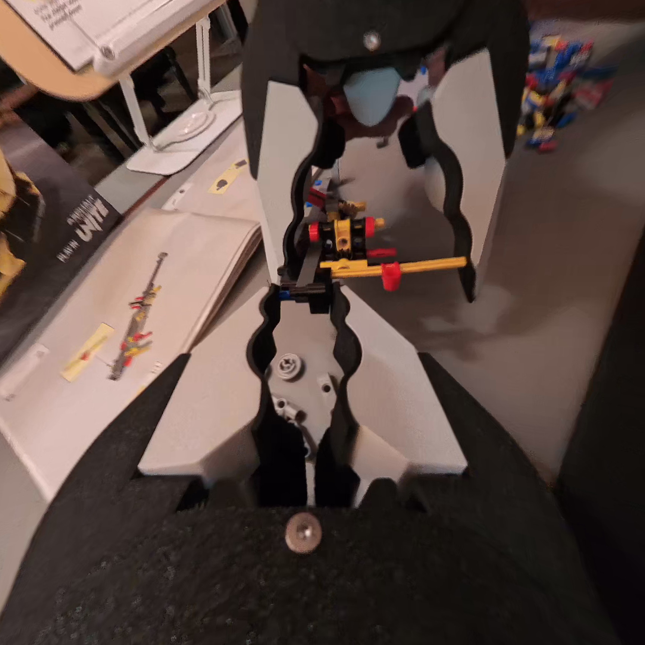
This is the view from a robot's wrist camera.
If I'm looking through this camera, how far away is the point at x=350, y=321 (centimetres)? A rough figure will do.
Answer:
It's 11 centimetres away.
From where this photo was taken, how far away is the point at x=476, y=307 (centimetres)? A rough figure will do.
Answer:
Its depth is about 19 centimetres.
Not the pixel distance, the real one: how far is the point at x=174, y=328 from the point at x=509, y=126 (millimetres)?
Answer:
About 250 millimetres, straight-line.
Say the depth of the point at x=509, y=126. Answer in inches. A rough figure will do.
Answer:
Somewhere near 5 inches.
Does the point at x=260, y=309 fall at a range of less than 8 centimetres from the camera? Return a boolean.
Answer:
false
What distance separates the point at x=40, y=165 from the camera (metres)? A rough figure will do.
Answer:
Maybe 0.32 metres.
